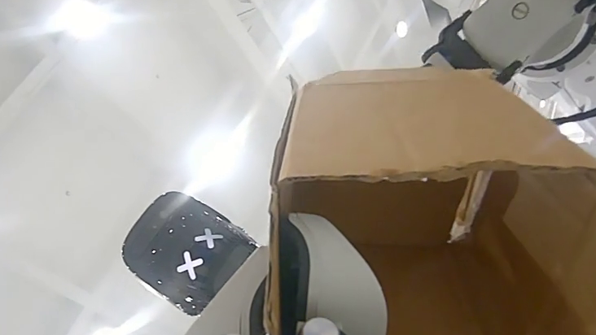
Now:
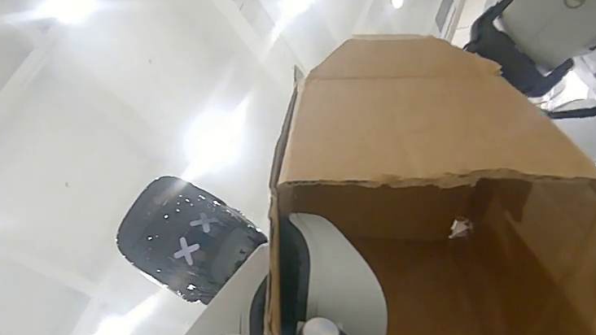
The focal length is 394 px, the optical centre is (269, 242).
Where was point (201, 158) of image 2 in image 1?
[204, 172]
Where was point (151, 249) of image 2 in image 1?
[155, 261]
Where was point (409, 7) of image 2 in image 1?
[413, 36]
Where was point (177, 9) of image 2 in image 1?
[186, 28]
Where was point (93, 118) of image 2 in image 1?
[97, 129]
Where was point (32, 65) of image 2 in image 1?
[41, 74]
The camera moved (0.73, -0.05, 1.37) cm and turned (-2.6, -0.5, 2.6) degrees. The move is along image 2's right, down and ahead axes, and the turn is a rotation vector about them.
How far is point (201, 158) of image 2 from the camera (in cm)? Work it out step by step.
Same point in image 1: (204, 172)
Lens distortion: small
Corrected for the turn = (204, 172) rotated by (2.6, 0.5, -2.6) degrees = (203, 156)
Disparity in x = 203 - 201 = 2 px, too small to triangulate
Estimated depth ≈ 399.8 cm
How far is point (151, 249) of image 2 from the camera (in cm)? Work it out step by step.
Same point in image 1: (155, 261)
Lens distortion: small
Corrected for the turn = (155, 261) rotated by (2.6, 0.5, -2.6) degrees = (159, 248)
Disparity in x = 159 - 151 = 8 px, too small to triangulate
Estimated depth ≈ 54.9 cm
